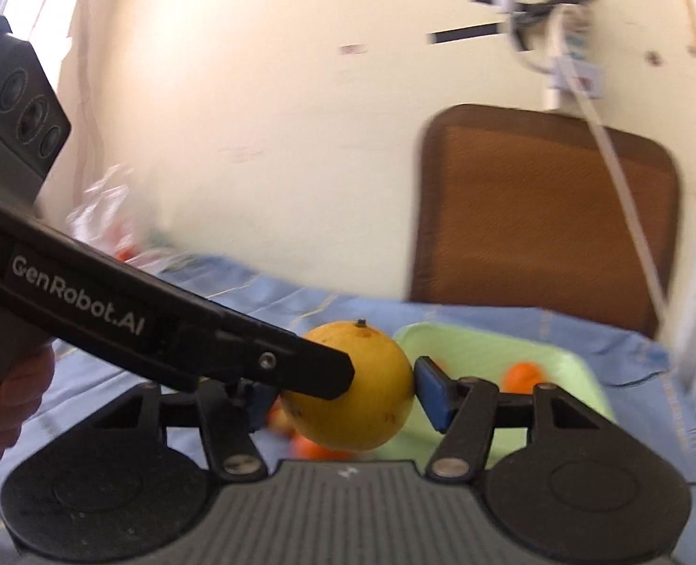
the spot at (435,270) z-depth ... 470 mm
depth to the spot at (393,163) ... 475 mm
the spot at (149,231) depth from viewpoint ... 529 mm
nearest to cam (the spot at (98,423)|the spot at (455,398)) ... the spot at (98,423)
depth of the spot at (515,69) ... 374 mm
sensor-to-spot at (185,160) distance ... 621 mm
